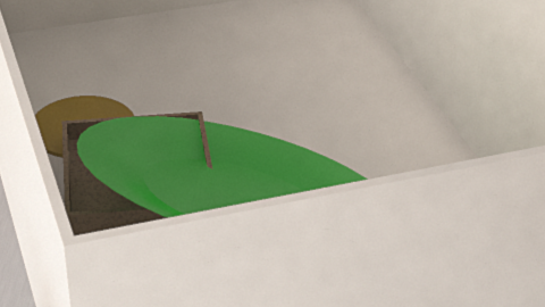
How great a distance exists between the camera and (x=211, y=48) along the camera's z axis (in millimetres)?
1242

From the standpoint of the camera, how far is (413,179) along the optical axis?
0.716 meters

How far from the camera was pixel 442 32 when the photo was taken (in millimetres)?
1130

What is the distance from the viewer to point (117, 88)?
1.183 meters

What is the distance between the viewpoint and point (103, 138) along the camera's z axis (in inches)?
39.71
